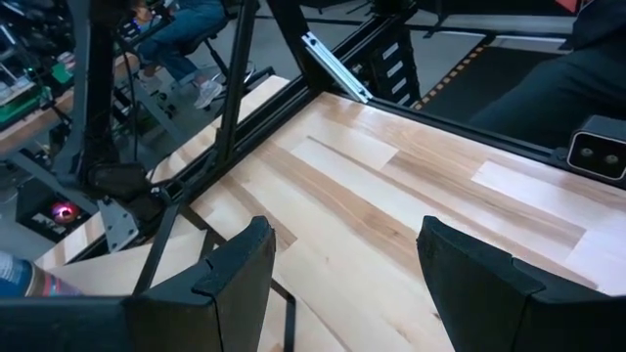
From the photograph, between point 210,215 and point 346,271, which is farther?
point 210,215

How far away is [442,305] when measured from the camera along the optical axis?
0.09m

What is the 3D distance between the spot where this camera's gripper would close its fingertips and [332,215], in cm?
28.7

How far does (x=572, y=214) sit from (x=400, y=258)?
16.1 centimetres

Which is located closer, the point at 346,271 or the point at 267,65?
the point at 346,271

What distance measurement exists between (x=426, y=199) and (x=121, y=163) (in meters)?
0.41

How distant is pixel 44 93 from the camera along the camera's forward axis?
1.44 m

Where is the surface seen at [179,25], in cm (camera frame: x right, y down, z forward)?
(-86.1, -96.8, 198.1)

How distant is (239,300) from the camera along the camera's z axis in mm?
71

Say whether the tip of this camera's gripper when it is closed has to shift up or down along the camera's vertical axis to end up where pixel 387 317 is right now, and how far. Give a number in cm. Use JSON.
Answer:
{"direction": "down", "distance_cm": 10.8}

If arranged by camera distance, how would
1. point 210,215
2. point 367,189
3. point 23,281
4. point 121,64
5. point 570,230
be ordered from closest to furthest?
point 23,281
point 570,230
point 367,189
point 210,215
point 121,64

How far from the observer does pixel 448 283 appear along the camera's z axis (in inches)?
3.32

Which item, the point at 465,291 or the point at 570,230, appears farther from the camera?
the point at 570,230

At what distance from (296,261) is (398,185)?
152 millimetres

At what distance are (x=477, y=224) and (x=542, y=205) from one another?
61 mm

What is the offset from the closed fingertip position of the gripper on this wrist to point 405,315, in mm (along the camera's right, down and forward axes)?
(71, 104, 177)

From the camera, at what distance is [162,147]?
7.843ft

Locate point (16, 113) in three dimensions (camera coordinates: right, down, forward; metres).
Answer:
(-1.339, -0.293, 1.400)

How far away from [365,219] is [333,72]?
0.28 meters

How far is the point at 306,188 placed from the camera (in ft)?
1.46

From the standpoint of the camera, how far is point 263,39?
312.7cm

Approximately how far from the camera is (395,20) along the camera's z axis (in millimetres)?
630

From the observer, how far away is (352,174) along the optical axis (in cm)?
42.8

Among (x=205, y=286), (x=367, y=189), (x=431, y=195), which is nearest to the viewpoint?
(x=205, y=286)

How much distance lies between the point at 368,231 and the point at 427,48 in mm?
2094

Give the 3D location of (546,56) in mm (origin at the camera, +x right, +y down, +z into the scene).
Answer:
(1192, -638, 1622)

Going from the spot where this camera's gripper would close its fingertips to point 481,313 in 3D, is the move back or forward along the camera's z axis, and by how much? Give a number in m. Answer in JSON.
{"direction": "back", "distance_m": 0.039}
